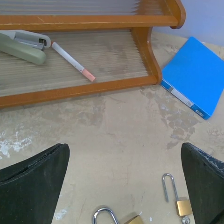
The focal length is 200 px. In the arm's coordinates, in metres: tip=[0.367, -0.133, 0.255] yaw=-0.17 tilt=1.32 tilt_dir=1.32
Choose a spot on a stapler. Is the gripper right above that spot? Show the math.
Stapler: pixel (17, 44)
Where the gripper would land: (89, 188)
Error right in the picture ≈ -0.162 m
Error up in the picture ≈ 0.240 m
Picture right, in the arm's axes = (cos(yaw), sin(yaw)) = (cos(-0.17), sin(-0.17)) = (0.986, -0.169)
Picture up, in the arm's axes = (-sin(yaw), cos(yaw)) = (0.169, 0.986)
Move = error right × picture right + error up × picture up = -0.162 × (0.986, -0.169) + 0.240 × (0.169, 0.986) = (-0.119, 0.264) m
Goal = tip + move = (0.367, -0.133) + (-0.119, 0.264) = (0.248, 0.131) m
Length of the move = √((-0.119)² + 0.264²) = 0.290 m
Lined up (within 0.02 m)? 0.290 ≥ 0.02, so no
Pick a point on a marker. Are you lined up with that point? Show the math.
Marker: pixel (73, 61)
Where the gripper would land: (89, 188)
Error right in the picture ≈ -0.060 m
Error up in the picture ≈ 0.239 m
Picture right, in the arm's axes = (cos(yaw), sin(yaw)) = (cos(-0.17), sin(-0.17)) = (0.986, -0.169)
Picture up, in the arm's axes = (-sin(yaw), cos(yaw)) = (0.169, 0.986)
Move = error right × picture right + error up × picture up = -0.060 × (0.986, -0.169) + 0.239 × (0.169, 0.986) = (-0.019, 0.246) m
Goal = tip + move = (0.367, -0.133) + (-0.019, 0.246) = (0.348, 0.113) m
Length of the move = √((-0.019)² + 0.246²) = 0.247 m
Lined up (within 0.02 m)? 0.247 ≥ 0.02, so no
